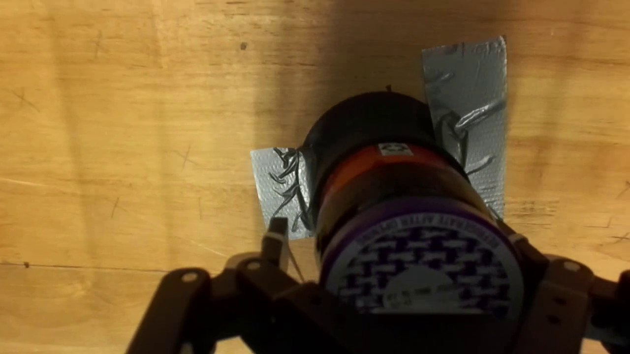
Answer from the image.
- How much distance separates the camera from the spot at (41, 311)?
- 11.5 in
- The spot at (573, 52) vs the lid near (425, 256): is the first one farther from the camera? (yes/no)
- yes
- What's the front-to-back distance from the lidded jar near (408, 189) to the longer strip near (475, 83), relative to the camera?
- 3.7 in
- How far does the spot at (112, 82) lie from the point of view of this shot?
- 9.0 in
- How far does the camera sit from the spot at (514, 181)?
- 9.4 in
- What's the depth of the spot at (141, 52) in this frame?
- 8.8 in
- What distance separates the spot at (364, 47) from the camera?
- 8.5 in
